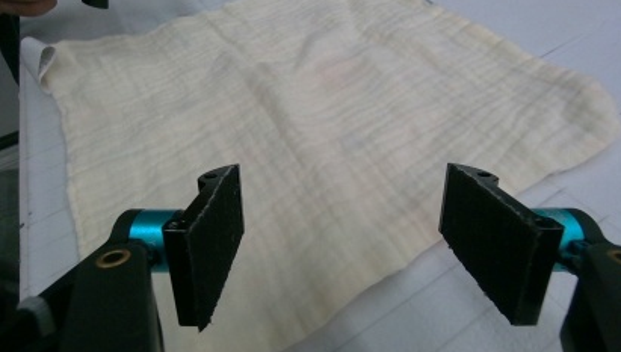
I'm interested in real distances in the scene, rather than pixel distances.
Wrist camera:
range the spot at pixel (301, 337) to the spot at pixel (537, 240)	3.6 inches.
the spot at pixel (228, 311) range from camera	5.4 inches.
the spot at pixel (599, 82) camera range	7.8 inches.
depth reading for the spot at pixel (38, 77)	10.3 inches.
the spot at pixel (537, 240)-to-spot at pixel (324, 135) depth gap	5.0 inches.
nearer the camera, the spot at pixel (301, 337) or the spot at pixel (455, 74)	The spot at pixel (301, 337).
